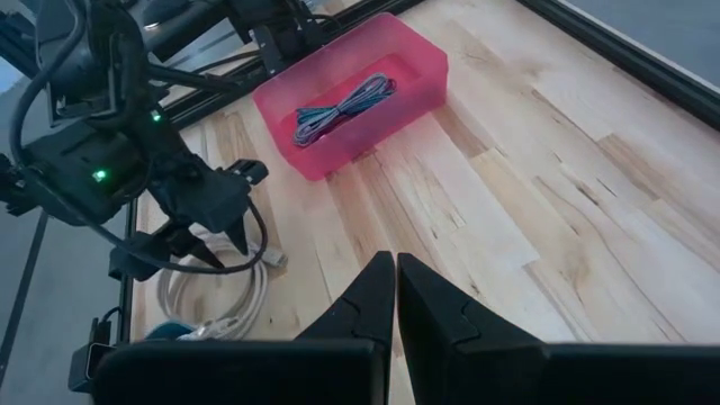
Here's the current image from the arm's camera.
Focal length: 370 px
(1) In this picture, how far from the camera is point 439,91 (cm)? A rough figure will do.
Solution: About 50 centimeters.
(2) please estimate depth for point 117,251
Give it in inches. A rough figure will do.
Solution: About 15 inches.
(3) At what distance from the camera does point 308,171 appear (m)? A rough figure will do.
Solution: About 0.50 meters.
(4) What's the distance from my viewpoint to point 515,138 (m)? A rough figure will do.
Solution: About 0.46 meters.
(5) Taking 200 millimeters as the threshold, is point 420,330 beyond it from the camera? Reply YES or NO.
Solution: NO.
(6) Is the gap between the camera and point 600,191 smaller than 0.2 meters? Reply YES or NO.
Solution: NO.
